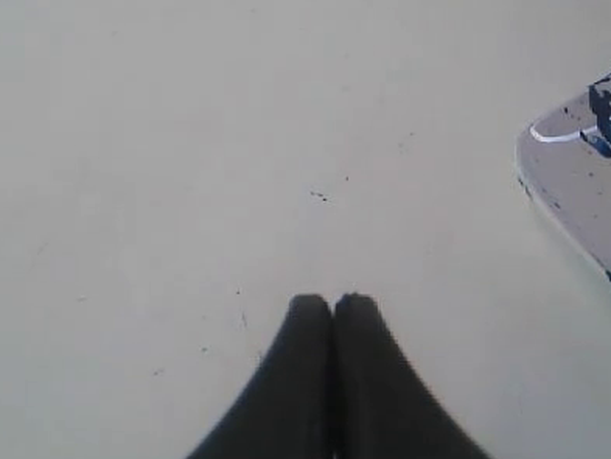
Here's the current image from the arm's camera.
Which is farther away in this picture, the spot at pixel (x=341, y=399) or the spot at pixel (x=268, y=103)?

spot at pixel (x=268, y=103)

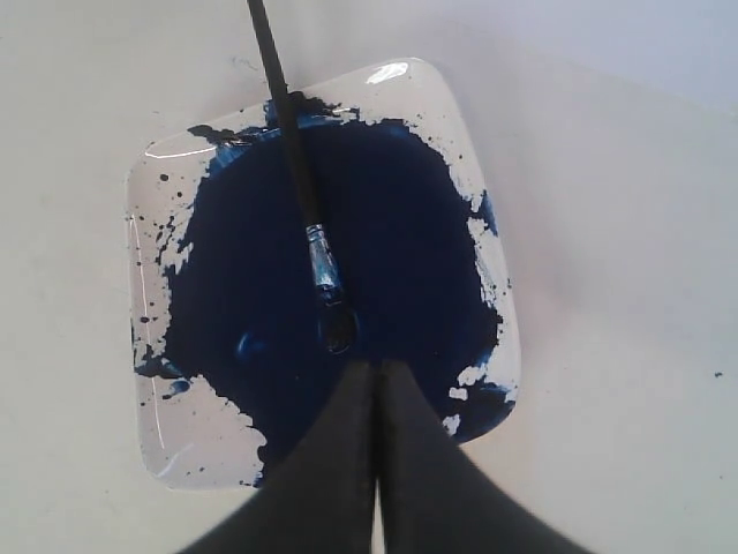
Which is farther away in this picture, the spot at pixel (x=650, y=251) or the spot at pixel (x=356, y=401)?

spot at pixel (x=650, y=251)

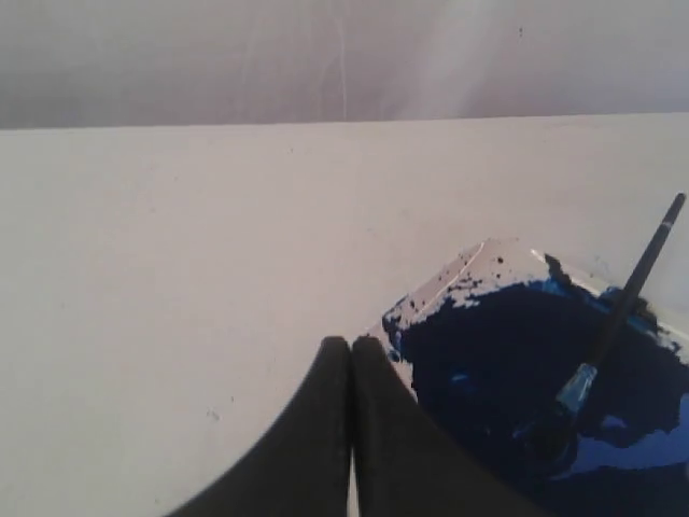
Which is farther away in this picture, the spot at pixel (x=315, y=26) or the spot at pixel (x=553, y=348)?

spot at pixel (x=315, y=26)

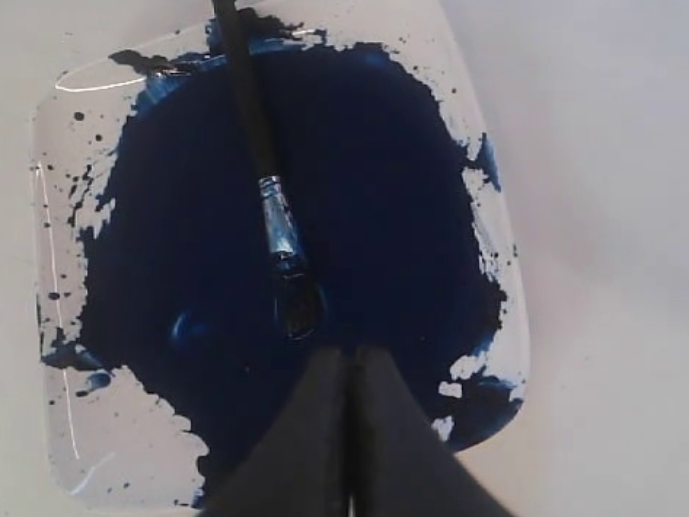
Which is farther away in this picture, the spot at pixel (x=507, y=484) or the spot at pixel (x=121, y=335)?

spot at pixel (x=121, y=335)

